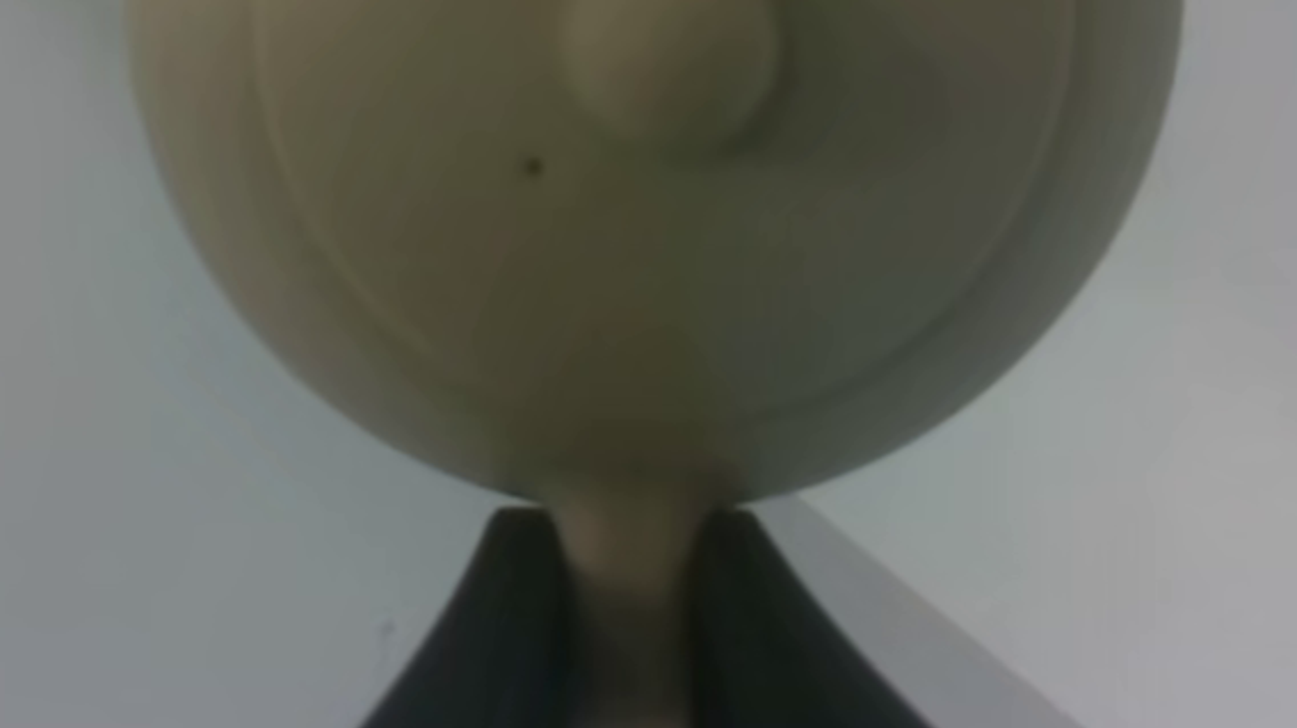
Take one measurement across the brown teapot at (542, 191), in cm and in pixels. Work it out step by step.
Actual size ≈ 7.5 cm
Opposite edges: (172, 191), (1136, 191)
Size in pixels = 1136 - 172 = 964 px
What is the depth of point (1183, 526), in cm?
32.2
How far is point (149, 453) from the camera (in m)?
0.360
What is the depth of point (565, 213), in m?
0.101
